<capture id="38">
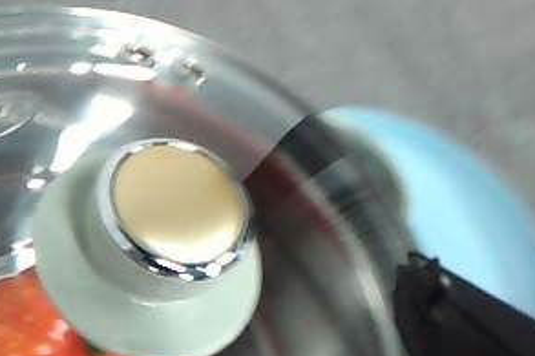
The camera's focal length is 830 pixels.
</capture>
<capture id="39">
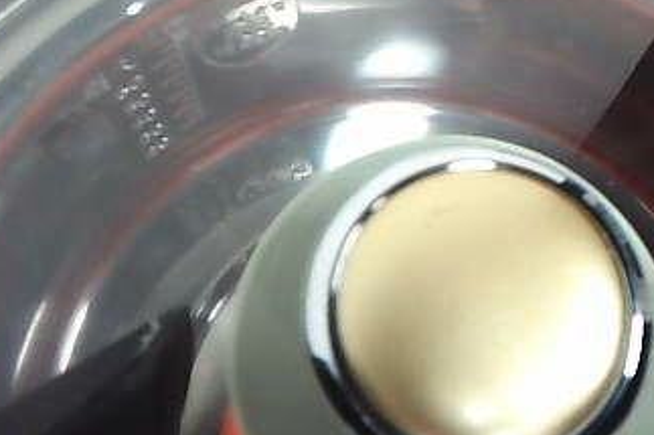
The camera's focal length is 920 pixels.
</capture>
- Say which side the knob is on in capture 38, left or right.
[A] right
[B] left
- [B]
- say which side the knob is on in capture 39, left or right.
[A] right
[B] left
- [A]
